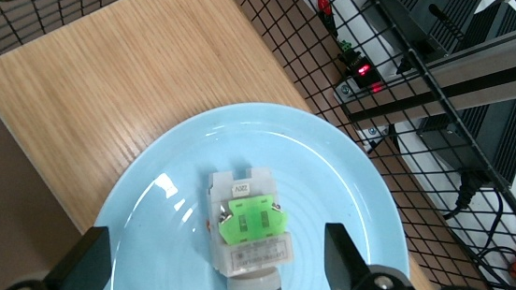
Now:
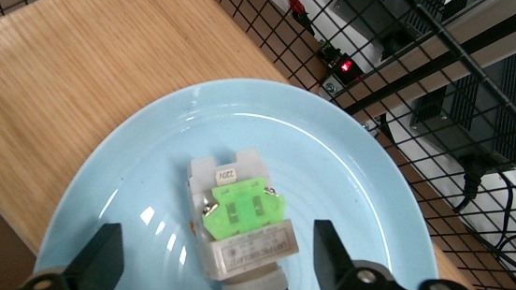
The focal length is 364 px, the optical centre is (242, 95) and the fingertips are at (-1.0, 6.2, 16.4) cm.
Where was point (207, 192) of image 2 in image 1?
[224, 202]
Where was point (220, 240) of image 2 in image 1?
[231, 245]
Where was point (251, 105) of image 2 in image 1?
[270, 124]
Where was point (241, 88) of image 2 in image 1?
[263, 110]
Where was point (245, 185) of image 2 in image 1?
[256, 201]
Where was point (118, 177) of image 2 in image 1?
[151, 177]
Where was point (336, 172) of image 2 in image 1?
[335, 189]
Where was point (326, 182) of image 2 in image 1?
[326, 197]
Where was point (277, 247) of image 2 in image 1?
[276, 255]
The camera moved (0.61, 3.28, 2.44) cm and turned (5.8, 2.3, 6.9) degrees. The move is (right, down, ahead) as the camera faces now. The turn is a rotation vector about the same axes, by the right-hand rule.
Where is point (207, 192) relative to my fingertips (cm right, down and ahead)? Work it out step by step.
In image 1: (224, 202)
Lens distortion: small
With the camera's turn undone = (224, 202) rotated by (-5.8, -2.3, -6.9) degrees = (224, 246)
Disparity in y = 246 - 192 = 54 px
Pixels from centre = 246 - 95 = 151 px
Depth = (focal length · move down - pixels from centre · move ahead) / disparity = (364 · 3.28 - 151 · 2.44) / 54 = (1193.92 - 368.44) / 54 = 825.48 / 54 = 15.3 cm
Right of the camera = (x - centre x) · depth / focal length = (207 - 242) · 15.3 / 364 = -1.5 cm
Down from the camera = (y - centre y) · depth / focal length = (192 - 95) · 15.3 / 364 = 4.1 cm
Offset = (right, down, depth) - fingertips = (-1.5, 4.1, 15.3) - (-1.0, 6.2, 16.4) = (-0.5, -2.1, -1.1) cm
Between the fingers? no
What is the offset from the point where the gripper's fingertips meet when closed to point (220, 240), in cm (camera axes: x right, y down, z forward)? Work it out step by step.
In image 1: (231, 245)
Lens distortion: small
With the camera's turn undone = (231, 245) rotated by (-5.8, -2.3, -6.9) degrees = (237, 291)
Disparity in y = 291 - 240 = 51 px
Pixels from centre = 291 - 95 = 196 px
Depth = (focal length · move down - pixels from centre · move ahead) / disparity = (364 · 3.28 - 196 · 2.44) / 51 = (1193.92 - 478.24) / 51 = 715.68 / 51 = 14.0 cm
Right of the camera = (x - centre x) · depth / focal length = (220 - 242) · 14.0 / 364 = -0.8 cm
Down from the camera = (y - centre y) · depth / focal length = (240 - 95) · 14.0 / 364 = 5.6 cm
Offset = (right, down, depth) - fingertips = (-0.8, 5.6, 14.0) - (-1.0, 6.2, 16.4) = (0.2, -0.6, -2.4) cm
Between the fingers? yes
